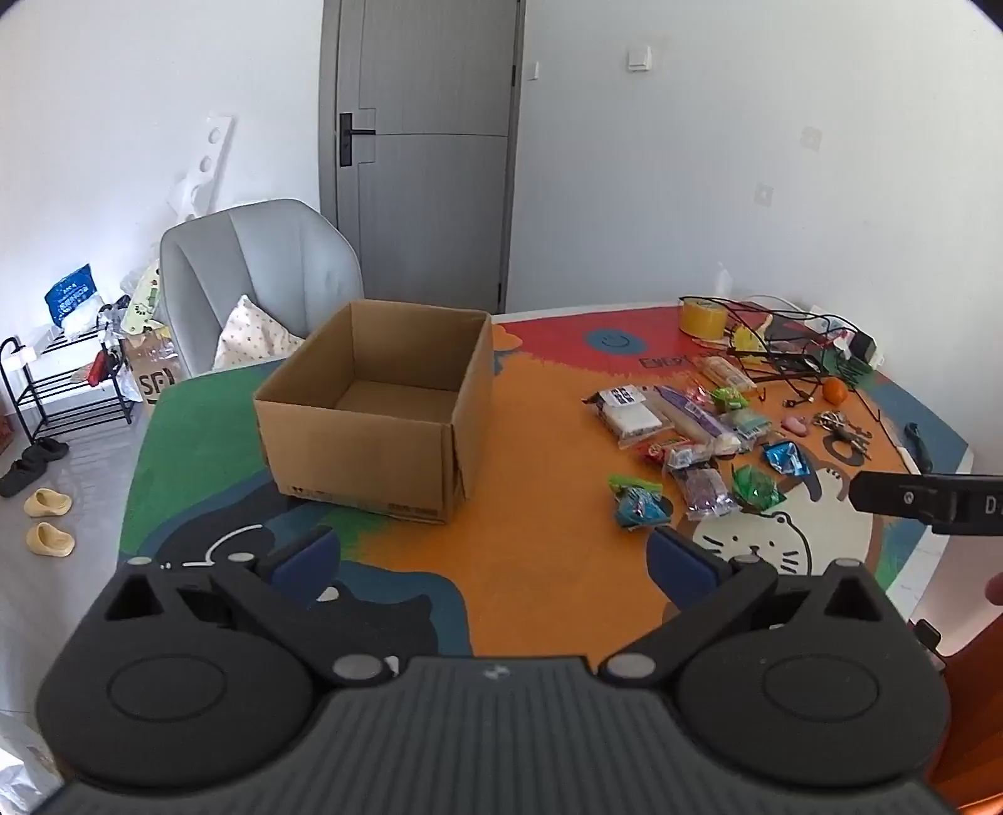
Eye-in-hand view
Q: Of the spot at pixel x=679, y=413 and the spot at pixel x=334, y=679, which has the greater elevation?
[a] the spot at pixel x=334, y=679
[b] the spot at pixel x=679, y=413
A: [a]
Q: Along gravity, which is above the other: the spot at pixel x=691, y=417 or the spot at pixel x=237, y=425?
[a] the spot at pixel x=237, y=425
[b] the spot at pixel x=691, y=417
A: [b]
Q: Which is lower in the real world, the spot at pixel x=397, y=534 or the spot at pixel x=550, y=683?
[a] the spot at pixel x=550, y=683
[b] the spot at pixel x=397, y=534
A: [b]
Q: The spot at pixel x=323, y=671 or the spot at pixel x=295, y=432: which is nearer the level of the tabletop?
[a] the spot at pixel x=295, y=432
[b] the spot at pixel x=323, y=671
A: [a]
